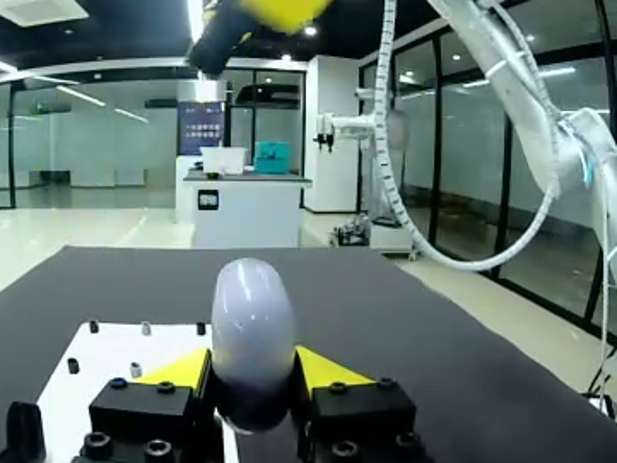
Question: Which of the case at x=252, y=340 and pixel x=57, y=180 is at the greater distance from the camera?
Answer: pixel x=57, y=180

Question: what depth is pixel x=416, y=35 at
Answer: approx. 3.57 metres

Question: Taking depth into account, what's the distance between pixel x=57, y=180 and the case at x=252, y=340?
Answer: approx. 5.64 metres

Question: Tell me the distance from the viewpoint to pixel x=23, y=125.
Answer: approx. 4.06 metres

